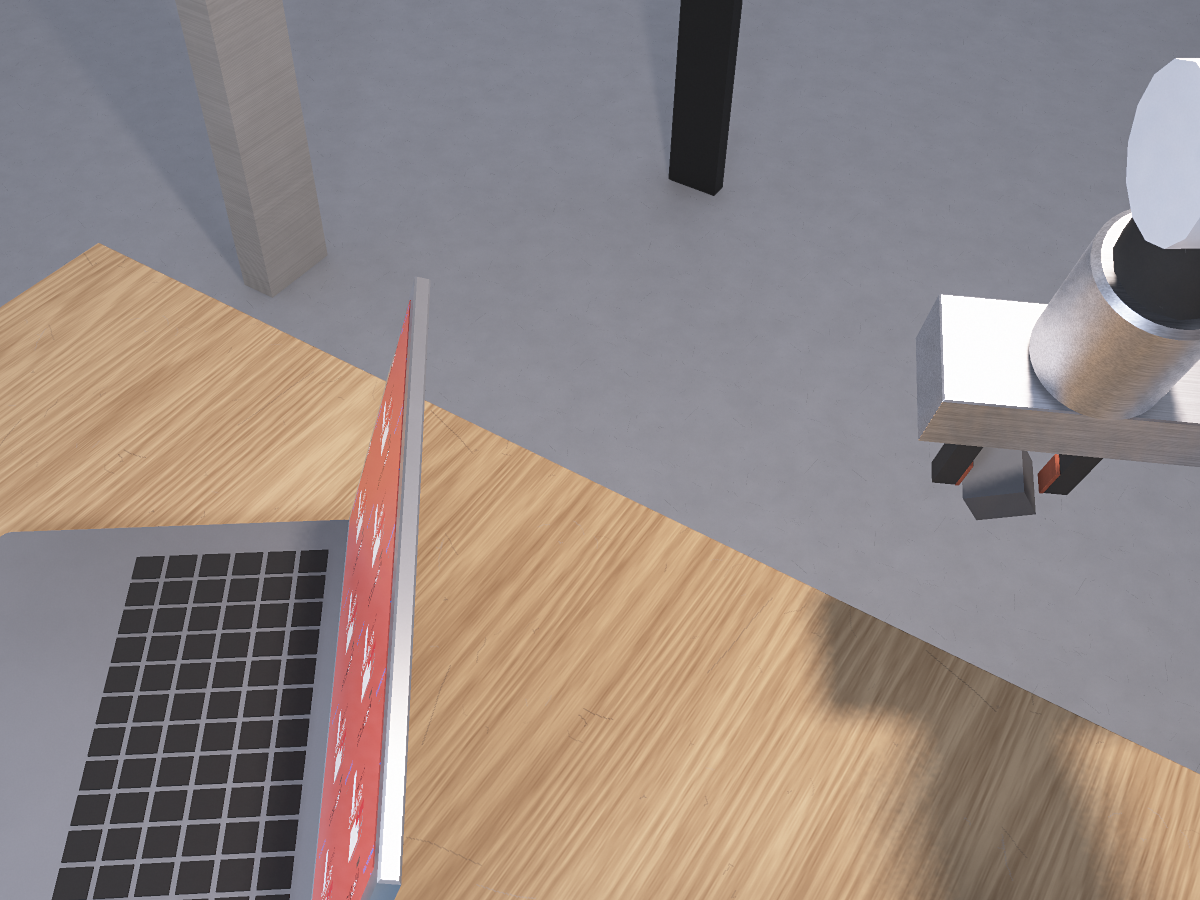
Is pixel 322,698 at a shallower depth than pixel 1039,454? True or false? True.
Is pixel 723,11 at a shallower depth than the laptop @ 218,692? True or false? False.
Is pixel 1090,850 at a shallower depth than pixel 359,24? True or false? True.
